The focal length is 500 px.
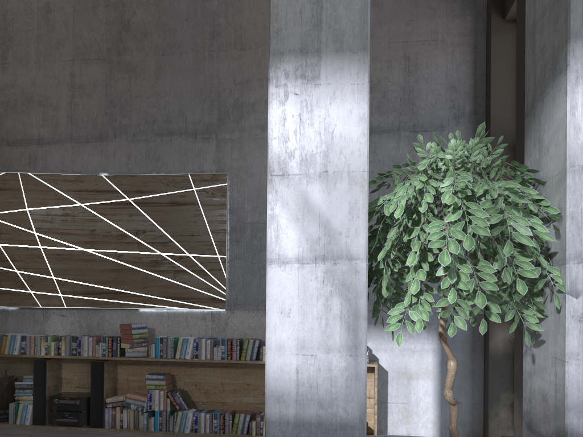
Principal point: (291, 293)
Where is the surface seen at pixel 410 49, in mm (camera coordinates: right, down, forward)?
(1260, -2590, 5299)

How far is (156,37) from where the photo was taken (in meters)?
5.67

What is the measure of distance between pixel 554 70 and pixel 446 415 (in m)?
3.91

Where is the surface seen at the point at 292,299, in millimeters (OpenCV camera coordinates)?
(3, 21, 2010)

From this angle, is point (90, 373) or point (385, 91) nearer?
point (385, 91)

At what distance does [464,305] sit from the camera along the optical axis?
6.09 ft

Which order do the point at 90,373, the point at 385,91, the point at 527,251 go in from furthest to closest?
the point at 90,373 > the point at 385,91 > the point at 527,251

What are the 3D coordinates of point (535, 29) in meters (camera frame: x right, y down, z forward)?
(1.09, -1.18, 2.23)

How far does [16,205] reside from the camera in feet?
18.2

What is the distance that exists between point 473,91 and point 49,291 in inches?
202

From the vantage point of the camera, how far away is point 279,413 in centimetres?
201

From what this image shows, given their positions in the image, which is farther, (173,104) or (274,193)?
(173,104)

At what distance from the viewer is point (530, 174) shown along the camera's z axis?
219cm

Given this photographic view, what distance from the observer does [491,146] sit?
202 centimetres

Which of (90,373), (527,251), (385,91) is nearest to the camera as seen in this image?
(527,251)

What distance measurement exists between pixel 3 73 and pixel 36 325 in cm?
302

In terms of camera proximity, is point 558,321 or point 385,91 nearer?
point 558,321

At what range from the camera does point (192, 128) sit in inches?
221

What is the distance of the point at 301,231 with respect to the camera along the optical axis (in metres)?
2.01

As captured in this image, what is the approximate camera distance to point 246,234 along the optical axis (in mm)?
5513

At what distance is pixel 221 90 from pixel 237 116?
0.36 metres

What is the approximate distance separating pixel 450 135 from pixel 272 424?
140cm

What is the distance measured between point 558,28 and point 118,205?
15.6 feet
